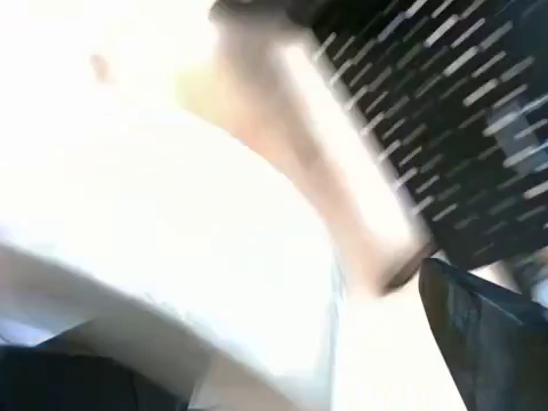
distance between the surface at x=443, y=333 and the surface at x=395, y=301 (cm):
21.3
the surface at x=443, y=333 distance to camera (cm):
9.1
depth separation the surface at x=452, y=138 to the surface at x=263, y=103 (cm):
6.5
the surface at x=348, y=361-the surface at x=46, y=375 closer to camera:
surface at x=46, y=375
nearest pick (the surface at x=395, y=301, the surface at x=521, y=349):
surface at x=521, y=349
est. distance the surface at x=348, y=361 to the surface at x=263, y=103 (cm):
20.2
